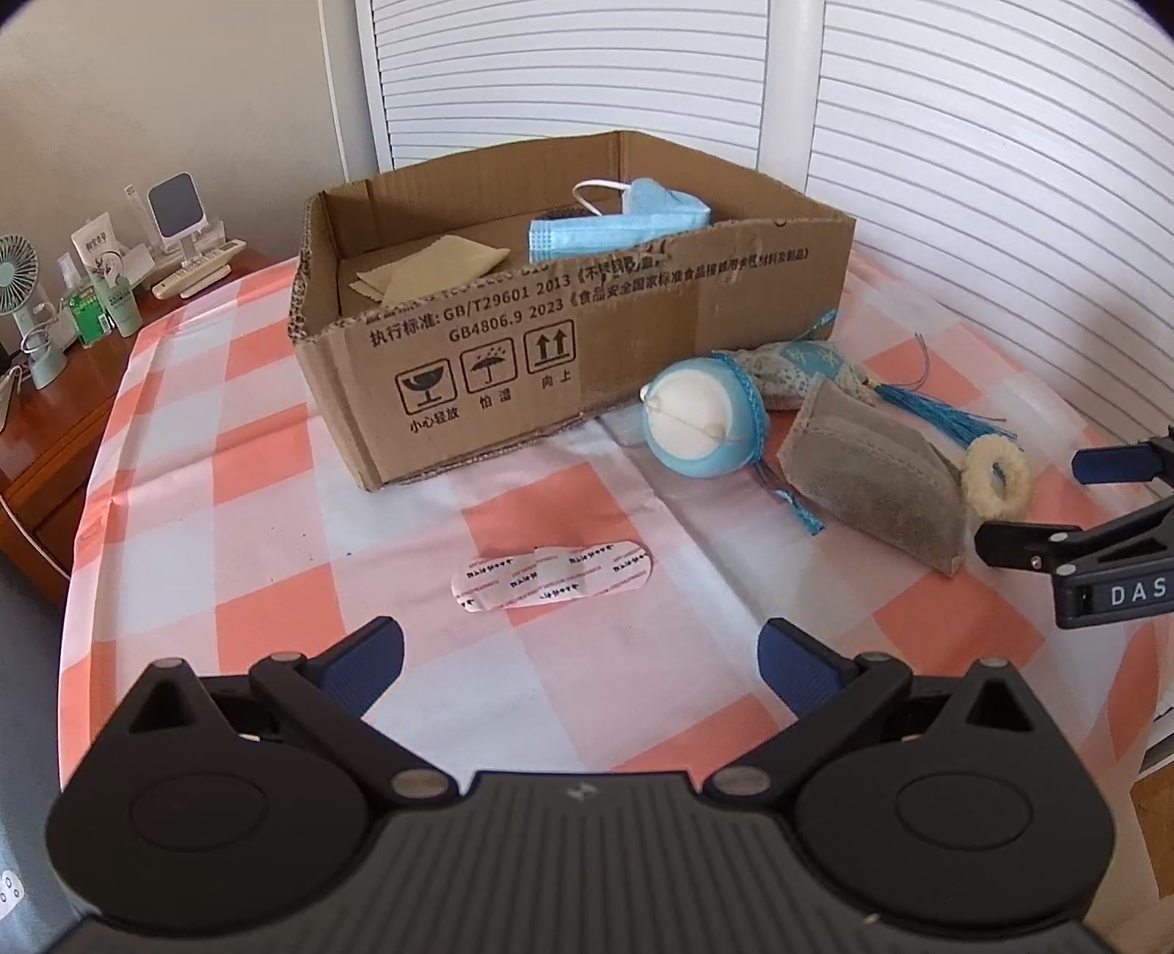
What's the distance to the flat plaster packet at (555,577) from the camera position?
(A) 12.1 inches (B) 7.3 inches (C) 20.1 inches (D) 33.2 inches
B
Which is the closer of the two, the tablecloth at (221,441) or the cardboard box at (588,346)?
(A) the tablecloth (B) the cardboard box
B
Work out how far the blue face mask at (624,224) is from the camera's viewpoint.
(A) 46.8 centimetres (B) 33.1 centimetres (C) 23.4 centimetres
C
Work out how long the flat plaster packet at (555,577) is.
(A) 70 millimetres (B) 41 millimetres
A
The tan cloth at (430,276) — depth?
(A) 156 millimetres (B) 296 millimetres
B
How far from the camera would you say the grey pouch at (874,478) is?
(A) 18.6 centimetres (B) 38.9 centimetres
A
